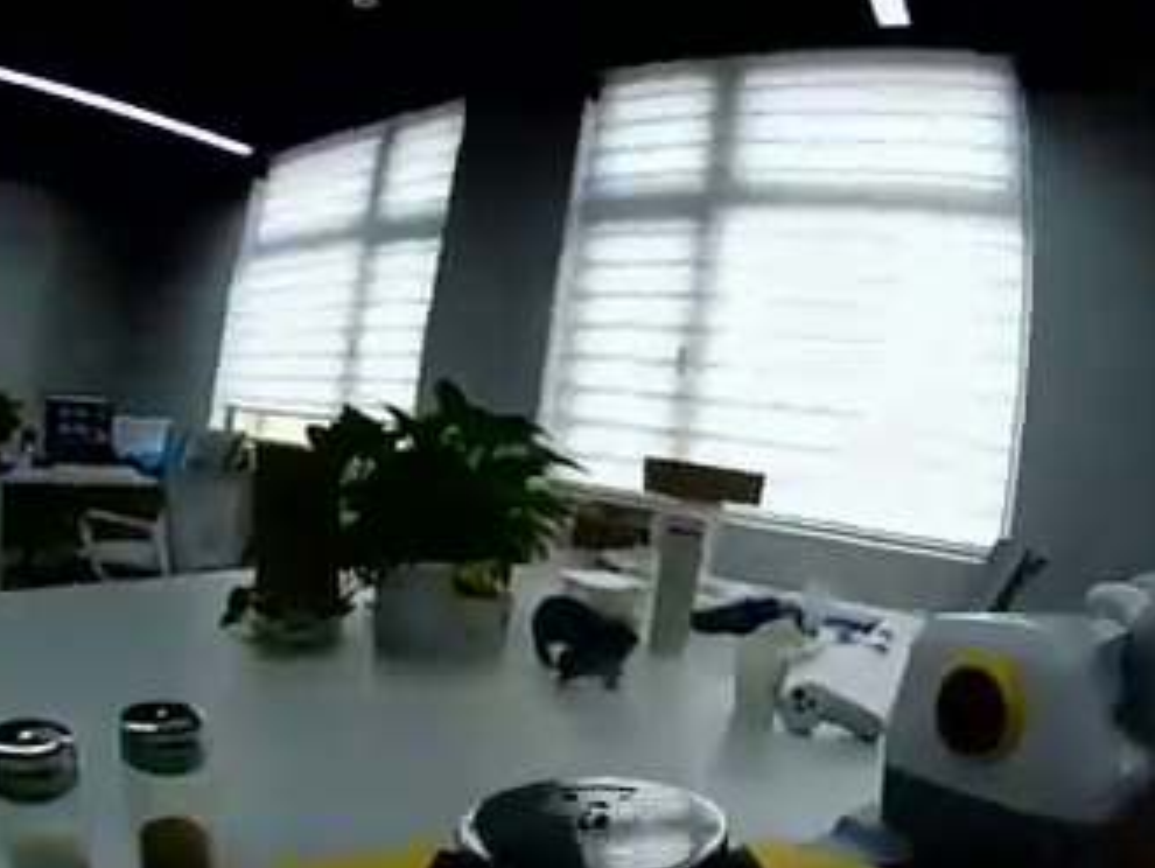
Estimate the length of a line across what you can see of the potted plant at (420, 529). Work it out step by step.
Real size ≈ 30.9 cm
Edges: (341, 548), (559, 497)
Size in pixels = √((559 - 341)² + (548 - 497)²) = 224 px
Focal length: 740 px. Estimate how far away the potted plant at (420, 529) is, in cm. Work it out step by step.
Distance from the camera = focal length · real size / size in pixels = 740 · 30.9 / 224 = 102.1 cm
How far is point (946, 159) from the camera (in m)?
2.075
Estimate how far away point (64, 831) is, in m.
0.274
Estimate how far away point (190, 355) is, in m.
4.030
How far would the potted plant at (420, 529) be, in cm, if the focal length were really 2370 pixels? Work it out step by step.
Distance from the camera = focal length · real size / size in pixels = 2370 · 30.9 / 224 = 326.9 cm
